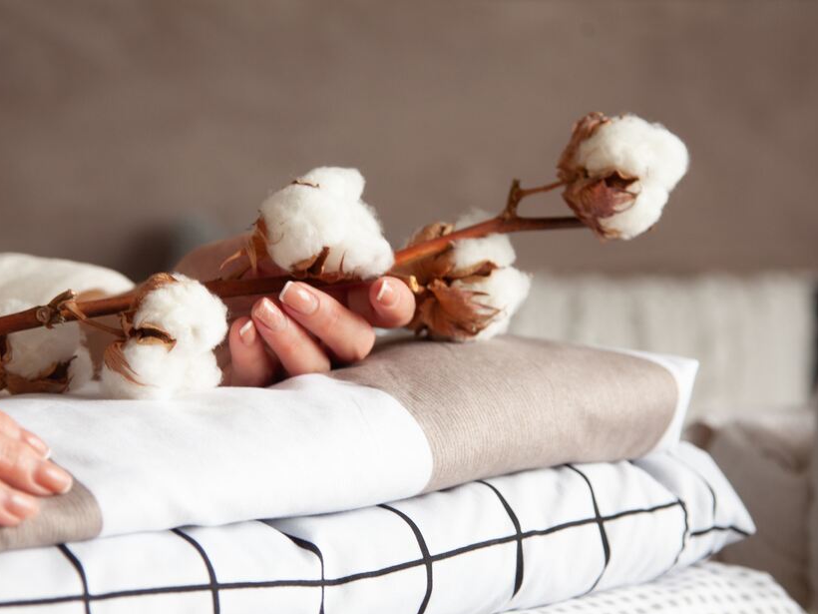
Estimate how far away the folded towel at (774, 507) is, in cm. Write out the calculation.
Opposite edges: (805, 410), (802, 606)
True size ≈ 10.2 cm
Size in pixels = √((805 - 802)² + (606 - 410)²) = 196 px
Focal length ≈ 2740 px
Depth = focal length × true size / size in pixels = 2740 × 10.2 / 196 = 142.6 cm
